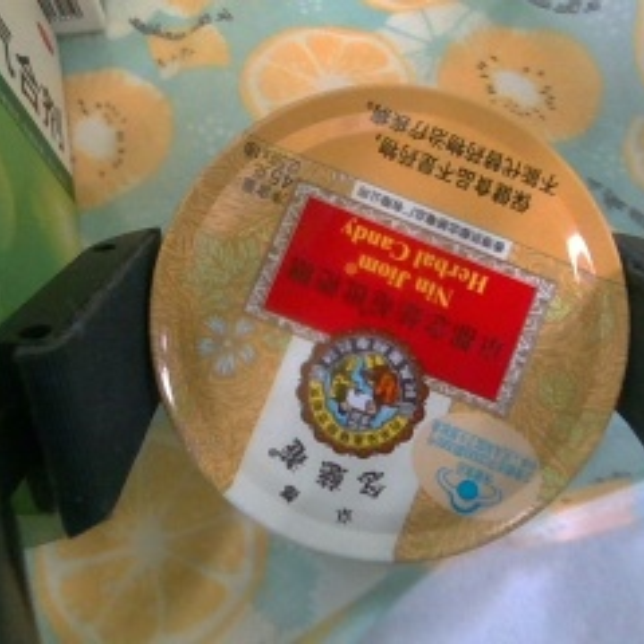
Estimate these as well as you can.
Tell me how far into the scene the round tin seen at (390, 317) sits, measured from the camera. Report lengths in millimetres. That's 78 mm.
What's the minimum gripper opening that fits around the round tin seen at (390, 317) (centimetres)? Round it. roughly 6 cm
